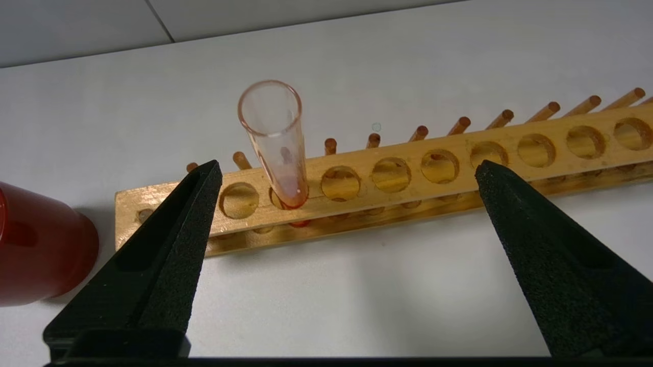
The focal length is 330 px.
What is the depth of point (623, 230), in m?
0.27
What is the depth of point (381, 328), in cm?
24.9
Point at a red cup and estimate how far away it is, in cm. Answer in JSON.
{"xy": [41, 244], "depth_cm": 21.3}
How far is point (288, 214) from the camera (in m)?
0.19
